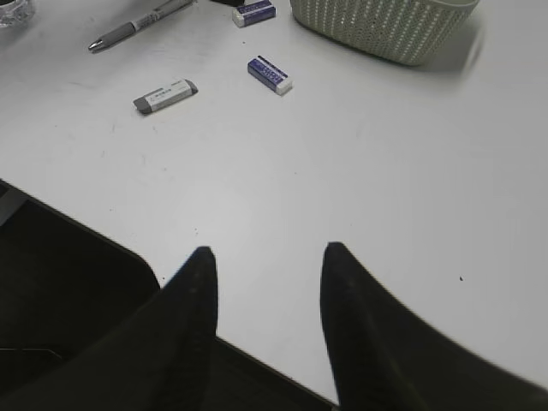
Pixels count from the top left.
Prompt: From the camera's viewpoint, is the point at x=18, y=303 closer in than the point at x=406, y=82? Answer yes or no.
Response: no

Prompt: What depth would a depth sensor at the camera report for the point at x=193, y=13?
Response: Its depth is about 49.3 cm.

Prompt: Give me the range from the camera to the point at x=116, y=314.
Response: It's about 107.3 cm away.

Prompt: What is the true 3D distance from the point at x=116, y=314 to the point at x=406, y=82?
Response: About 92.7 cm, straight-line.

Prompt: 30 cm — is the point at x=225, y=94 closer than that to the camera? Answer yes or no.
Response: no

